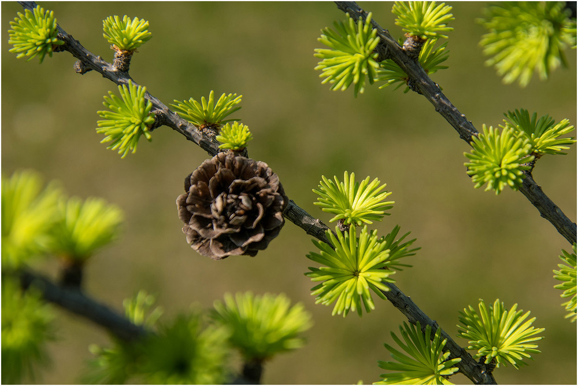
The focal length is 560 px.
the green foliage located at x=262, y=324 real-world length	0.8 inches
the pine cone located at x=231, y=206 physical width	1.0 inches
